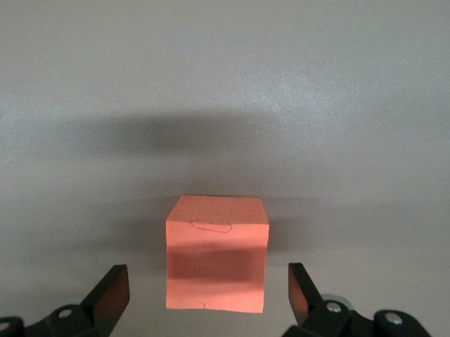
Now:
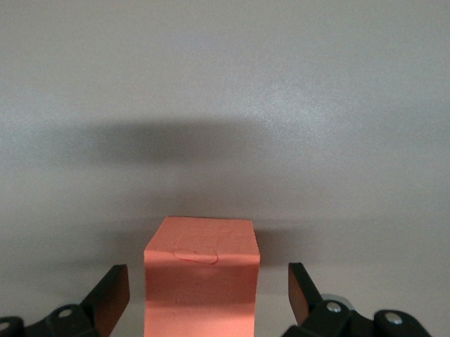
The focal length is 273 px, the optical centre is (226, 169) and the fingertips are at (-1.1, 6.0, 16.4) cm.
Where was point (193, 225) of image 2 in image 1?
[207, 202]
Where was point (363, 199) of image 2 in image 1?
[366, 177]
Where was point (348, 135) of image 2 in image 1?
[350, 118]
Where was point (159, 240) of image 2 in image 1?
[179, 213]
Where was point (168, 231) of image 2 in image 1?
[185, 206]
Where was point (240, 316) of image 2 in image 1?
[250, 288]
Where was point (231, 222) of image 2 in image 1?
[242, 199]
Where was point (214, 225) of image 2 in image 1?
[226, 202]
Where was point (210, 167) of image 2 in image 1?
[221, 150]
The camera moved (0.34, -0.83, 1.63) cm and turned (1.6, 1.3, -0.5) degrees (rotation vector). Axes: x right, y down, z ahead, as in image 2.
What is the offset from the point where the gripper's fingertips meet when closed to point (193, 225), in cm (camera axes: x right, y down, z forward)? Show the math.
In image 1: (207, 202)
Lens distortion: small
Without the rotation = (207, 202) rotated by (-1.6, -1.3, 0.5) degrees = (200, 210)
Shift in y = 210 - 225 = -15 px
Pixels from centre = 210 - 169 = 41 px
Depth = (focal length * move down - pixels from centre * move ahead) / shift = (273 * (-0.83) - 41 * 1.63) / (-15) = (-226.59 - 66.83) / (-15) = -293.42 / (-15) = 19.6 cm
Right of the camera = (x - centre x) * depth / focal length = (193 - 226) * 19.6 / 273 = -2.4 cm
Down from the camera = (y - centre y) * depth / focal length = (225 - 169) * 19.6 / 273 = 4.0 cm
Offset = (right, down, depth) - fingertips = (-2.4, 4.0, 19.6) - (-1.1, 6.0, 16.4) = (-1.3, -2.0, 3.2) cm
Between the fingers? no
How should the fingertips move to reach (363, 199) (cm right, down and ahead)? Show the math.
In image 1: (366, 177)
Lens distortion: small
Without the rotation = (366, 177) rotated by (-1.6, -1.3, 0.5) degrees = (358, 186)
Shift in y = 186 - 199 = -13 px
Pixels from centre = 186 - 169 = 17 px
Depth = (focal length * move down - pixels from centre * move ahead) / shift = (273 * (-0.83) - 17 * 1.63) / (-13) = (-226.59 - 27.71) / (-13) = -254.3 / (-13) = 19.6 cm
Right of the camera = (x - centre x) * depth / focal length = (363 - 226) * 19.6 / 273 = 9.8 cm
Down from the camera = (y - centre y) * depth / focal length = (199 - 169) * 19.6 / 273 = 2.2 cm
Offset = (right, down, depth) - fingertips = (9.8, 2.2, 19.6) - (-1.1, 6.0, 16.4) = (10.9, -3.8, 3.2) cm
Between the fingers? no
